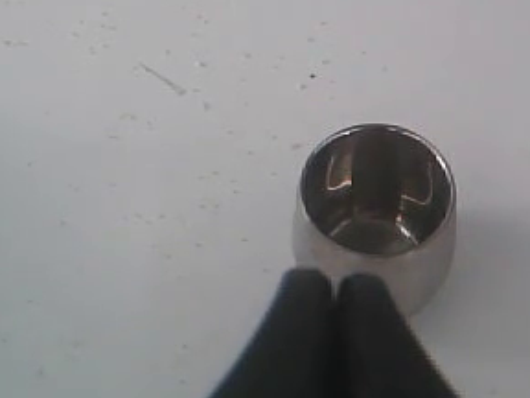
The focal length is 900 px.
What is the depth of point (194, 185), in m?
0.47
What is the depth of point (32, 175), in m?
0.48
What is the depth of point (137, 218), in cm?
46.1
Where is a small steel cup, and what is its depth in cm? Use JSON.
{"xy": [376, 203], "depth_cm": 43.7}
